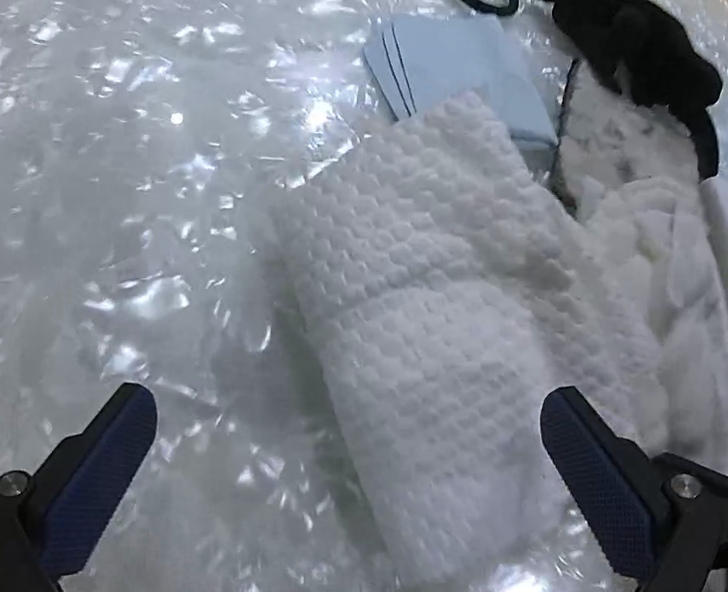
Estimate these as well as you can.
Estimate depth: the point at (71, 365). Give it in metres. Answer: Approximately 0.131 metres.
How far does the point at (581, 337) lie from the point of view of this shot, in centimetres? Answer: 12.6 centimetres.
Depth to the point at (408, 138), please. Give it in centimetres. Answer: Looks like 12.9 centimetres.
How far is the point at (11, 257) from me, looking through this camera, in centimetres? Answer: Approximately 13.5 centimetres.
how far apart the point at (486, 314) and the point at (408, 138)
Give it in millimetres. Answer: Around 56 millimetres, point to point.
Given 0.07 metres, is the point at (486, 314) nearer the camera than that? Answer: nope
